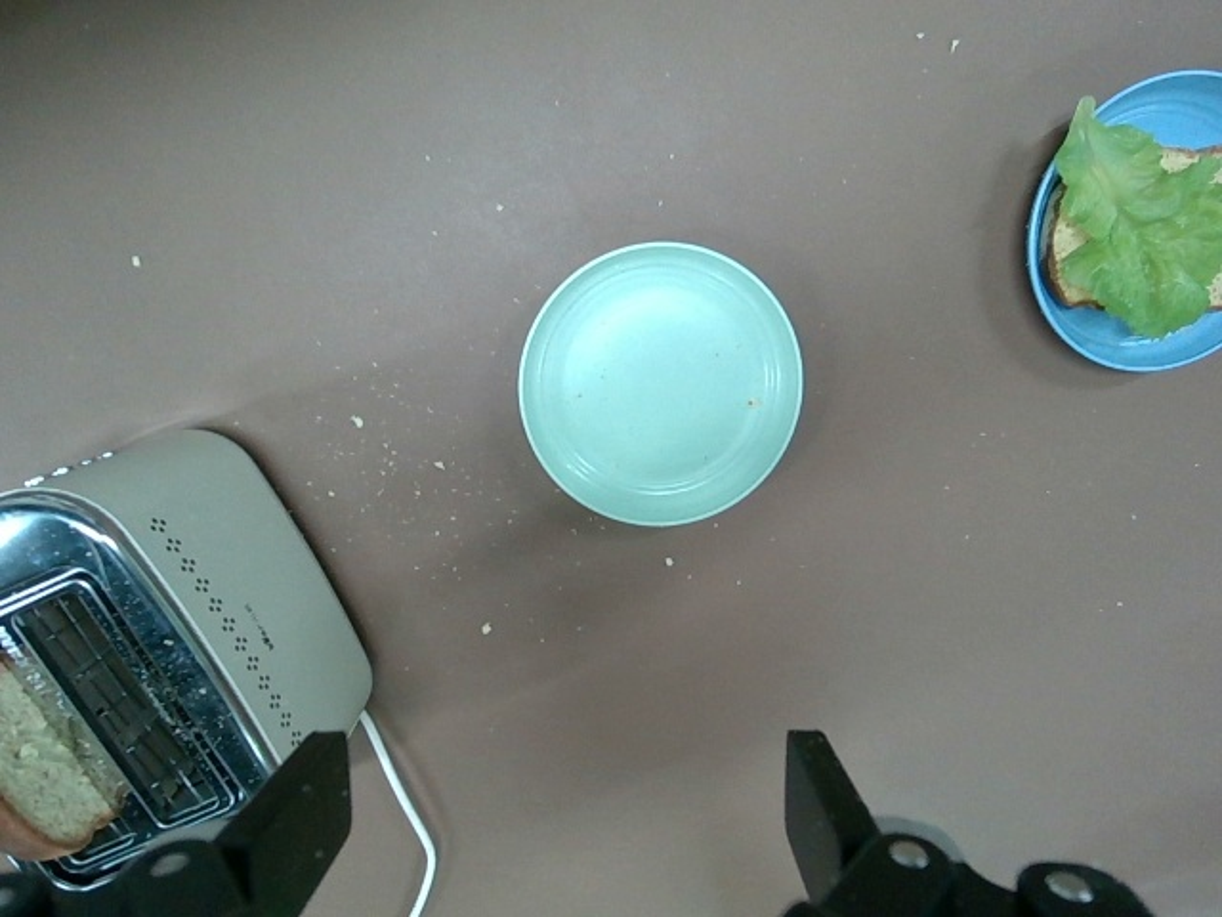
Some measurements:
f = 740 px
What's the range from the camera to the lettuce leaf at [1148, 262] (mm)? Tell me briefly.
Estimated at 478 millimeters.
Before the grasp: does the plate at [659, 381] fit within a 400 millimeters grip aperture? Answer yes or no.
Yes
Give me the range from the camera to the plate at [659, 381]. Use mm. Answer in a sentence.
The plate at [659, 381] sits about 530 millimeters away.
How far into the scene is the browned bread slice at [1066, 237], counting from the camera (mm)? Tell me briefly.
495 millimeters from the camera.
